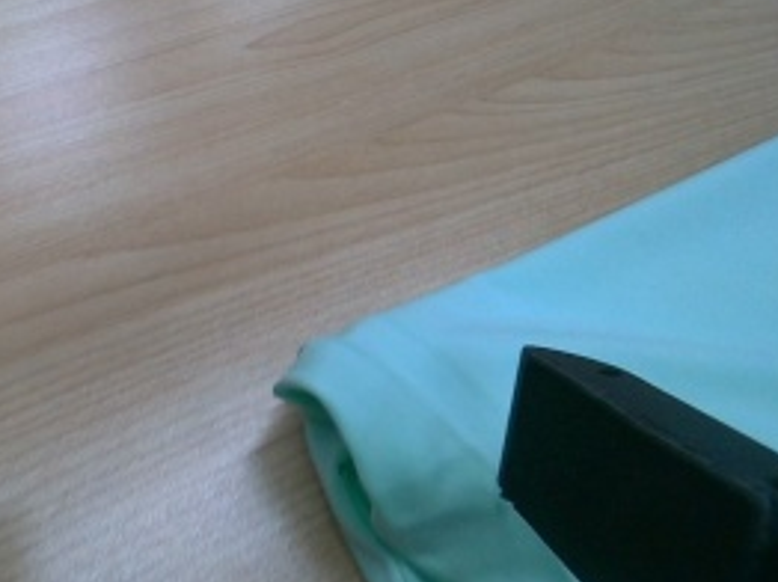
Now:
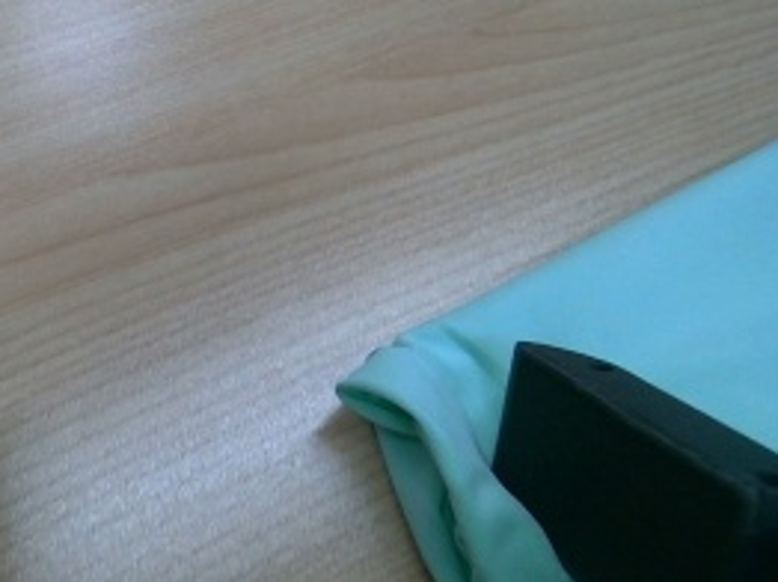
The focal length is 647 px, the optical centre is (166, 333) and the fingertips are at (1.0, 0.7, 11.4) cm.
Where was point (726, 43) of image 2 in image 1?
[572, 155]
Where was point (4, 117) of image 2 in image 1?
out of view
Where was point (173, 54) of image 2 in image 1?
[126, 154]
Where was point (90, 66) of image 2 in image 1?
[55, 162]
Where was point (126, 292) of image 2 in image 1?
[82, 356]
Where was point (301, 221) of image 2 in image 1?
[231, 297]
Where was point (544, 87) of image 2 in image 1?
[431, 187]
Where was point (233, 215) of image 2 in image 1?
[173, 291]
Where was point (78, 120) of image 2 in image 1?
[44, 209]
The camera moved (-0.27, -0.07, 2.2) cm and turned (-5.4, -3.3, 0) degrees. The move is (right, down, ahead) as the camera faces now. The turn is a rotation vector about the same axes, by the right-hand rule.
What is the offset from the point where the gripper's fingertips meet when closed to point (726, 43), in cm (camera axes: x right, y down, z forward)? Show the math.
Match in image 1: (572, 155)
Lens distortion: small
Corrected for the turn = (572, 155) rotated by (5.4, 3.3, 0) degrees = (640, 79)
Shift in x = 640 - 726 = -86 px
Pixels from centre = 640 - 166 = 474 px
Depth = (focal length × move right - pixels from centre × move ahead) / shift = (647 × (-0.27) - 474 × 2.2) / (-86) = (-174.69 - 1042.8) / (-86) = -1217.49 / (-86) = 14.2 cm
Right of the camera = (x - centre x) × depth / focal length = (726 - 166) × 14.2 / 647 = 12.3 cm
Down from the camera = (y - centre y) × depth / focal length = (43 - 333) × 14.2 / 647 = -6.4 cm
Offset = (right, down, depth) - fingertips = (12.3, -6.4, 14.2) - (1.0, 0.7, 11.4) = (11.3, -7.1, 2.8) cm
Between the fingers? no
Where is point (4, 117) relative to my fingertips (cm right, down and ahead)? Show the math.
Match in image 1: out of view, so can't triangulate
Estimated depth ≈ 14.3 cm
Right of the camera = (x - centre x) × depth / focal length = (4 - 166) × 14.3 / 647 = -3.6 cm
Down from the camera = (y - centre y) × depth / focal length = (117 - 333) × 14.3 / 647 = -4.8 cm
Offset = (right, down, depth) - fingertips = (-3.6, -4.8, 14.3) - (1.0, 0.7, 11.4) = (-4.6, -5.5, 2.9) cm
Between the fingers? no
